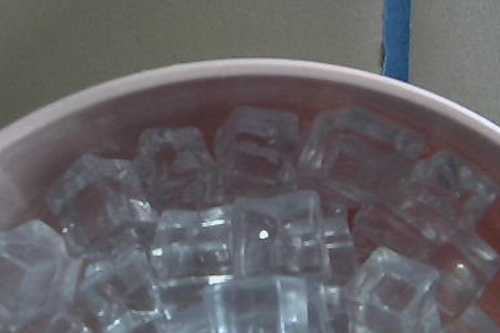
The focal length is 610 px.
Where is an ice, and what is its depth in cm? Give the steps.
Location: (257, 142)
Edge pixels: (215, 151), (297, 151)
Span in the image = 297 - 215 = 82 px
True span ≈ 2.4 cm
Depth = focal length * true span / span in the image = 610 * 2.4 / 82 = 17.9 cm
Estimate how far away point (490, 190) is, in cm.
15.6
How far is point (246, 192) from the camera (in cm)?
17.8
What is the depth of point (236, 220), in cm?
17.6
